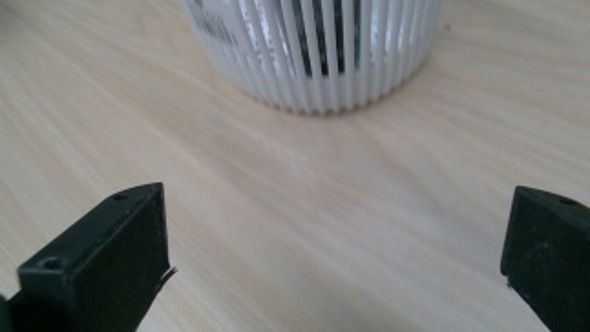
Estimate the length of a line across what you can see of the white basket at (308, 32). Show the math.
True size: about 12.0 cm
Edge pixels: (198, 32), (433, 32)
Size in pixels = 433 - 198 = 235 px
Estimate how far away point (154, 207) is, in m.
0.09
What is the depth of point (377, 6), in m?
0.17
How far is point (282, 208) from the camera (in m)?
0.19
